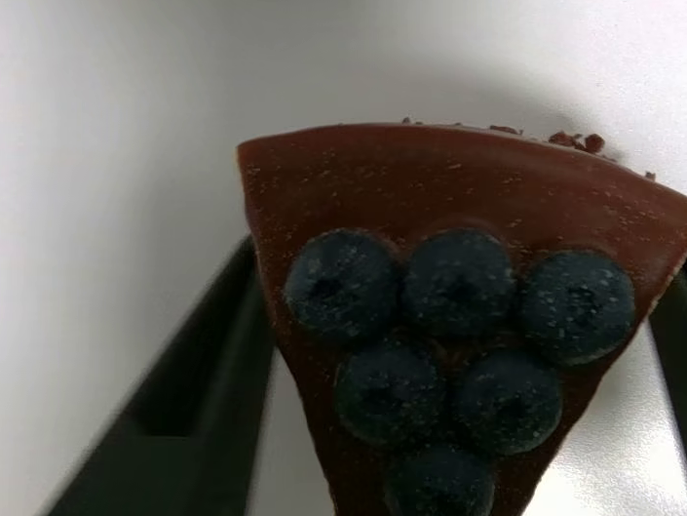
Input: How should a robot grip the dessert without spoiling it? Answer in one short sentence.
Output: Hold it gently by its sides and avoid pressing on the top.
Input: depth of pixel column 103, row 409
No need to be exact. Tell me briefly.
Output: Somewhere near 155 millimeters.
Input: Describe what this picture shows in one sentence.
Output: A wedge of chocolate-coloured cake or tart topped with blueberries is seen up close over a pale surface, with dark gripper fingers on either side.
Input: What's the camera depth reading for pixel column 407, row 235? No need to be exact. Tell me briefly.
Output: Roughly 87 millimeters.
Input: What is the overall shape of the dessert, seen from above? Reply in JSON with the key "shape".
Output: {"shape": "wedge"}
